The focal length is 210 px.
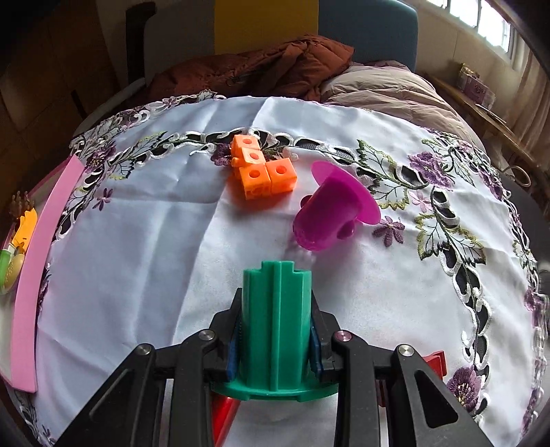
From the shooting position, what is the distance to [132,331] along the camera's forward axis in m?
0.103

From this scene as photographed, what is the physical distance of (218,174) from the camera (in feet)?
0.558

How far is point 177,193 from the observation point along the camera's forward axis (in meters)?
0.160

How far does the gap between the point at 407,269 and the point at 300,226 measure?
0.278 ft

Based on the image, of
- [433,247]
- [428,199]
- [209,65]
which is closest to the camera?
[433,247]

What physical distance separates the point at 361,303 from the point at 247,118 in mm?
223

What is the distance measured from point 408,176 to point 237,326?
20.0cm

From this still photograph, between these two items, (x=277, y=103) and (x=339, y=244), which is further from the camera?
(x=277, y=103)

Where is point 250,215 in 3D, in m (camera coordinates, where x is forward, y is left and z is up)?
(0.148, 0.016, 0.017)

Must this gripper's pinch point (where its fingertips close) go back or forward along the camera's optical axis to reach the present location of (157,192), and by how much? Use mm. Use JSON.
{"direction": "forward", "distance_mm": 32}

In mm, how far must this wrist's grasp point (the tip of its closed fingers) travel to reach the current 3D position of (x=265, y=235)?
42

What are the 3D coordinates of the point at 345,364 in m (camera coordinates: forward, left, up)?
(0.063, -0.026, -0.044)

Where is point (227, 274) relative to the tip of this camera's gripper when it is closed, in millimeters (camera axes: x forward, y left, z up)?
(-4, 29, 16)

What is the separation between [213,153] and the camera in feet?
0.609

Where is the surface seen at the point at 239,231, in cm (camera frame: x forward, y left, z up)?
(14.2, 2.3, 0.6)

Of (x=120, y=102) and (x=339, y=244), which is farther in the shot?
(x=120, y=102)

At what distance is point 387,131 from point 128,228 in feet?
0.986

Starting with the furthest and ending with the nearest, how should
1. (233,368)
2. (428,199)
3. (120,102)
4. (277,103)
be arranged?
(120,102)
(277,103)
(428,199)
(233,368)

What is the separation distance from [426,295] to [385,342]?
0.048 m

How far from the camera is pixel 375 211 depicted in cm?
11.2

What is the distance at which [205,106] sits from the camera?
0.248 meters

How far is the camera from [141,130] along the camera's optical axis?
0.764 ft

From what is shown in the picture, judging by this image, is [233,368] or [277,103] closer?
[233,368]

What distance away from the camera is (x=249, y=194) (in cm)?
15.0

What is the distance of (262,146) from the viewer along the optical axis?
0.187 m

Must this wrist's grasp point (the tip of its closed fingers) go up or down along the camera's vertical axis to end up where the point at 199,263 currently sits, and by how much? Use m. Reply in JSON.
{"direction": "up", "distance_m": 0.022}

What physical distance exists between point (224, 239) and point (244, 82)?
46.6cm
